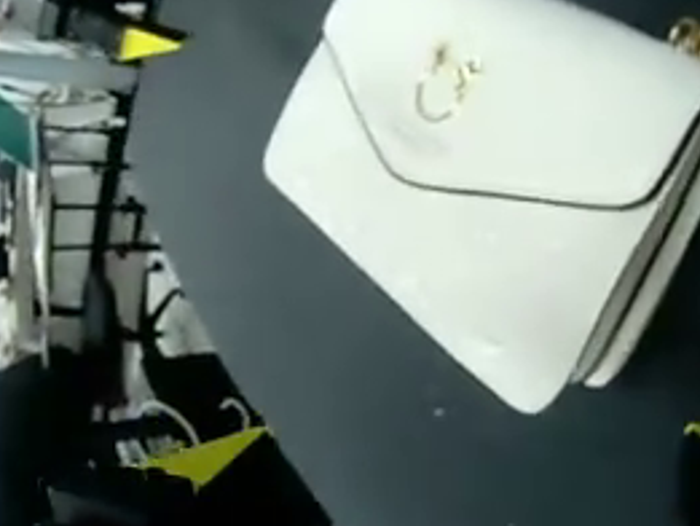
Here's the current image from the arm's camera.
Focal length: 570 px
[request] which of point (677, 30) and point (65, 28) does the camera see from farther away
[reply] point (65, 28)
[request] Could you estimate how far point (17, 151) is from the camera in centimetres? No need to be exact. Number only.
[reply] 180
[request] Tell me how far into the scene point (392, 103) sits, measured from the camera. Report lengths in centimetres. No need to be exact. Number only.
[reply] 23
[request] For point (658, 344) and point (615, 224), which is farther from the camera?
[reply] point (658, 344)
